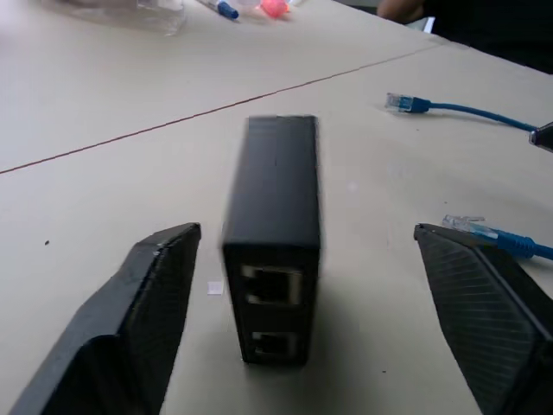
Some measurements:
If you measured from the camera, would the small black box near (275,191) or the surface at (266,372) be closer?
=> The small black box near (275,191).
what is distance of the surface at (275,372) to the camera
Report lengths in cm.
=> About 10.8 centimeters.
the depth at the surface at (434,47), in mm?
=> About 505 millimeters.
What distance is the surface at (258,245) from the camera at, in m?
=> About 0.072 meters.
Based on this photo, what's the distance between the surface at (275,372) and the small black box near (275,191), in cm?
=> About 6.1 centimeters.
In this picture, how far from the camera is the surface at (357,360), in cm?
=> About 11.5 centimeters.
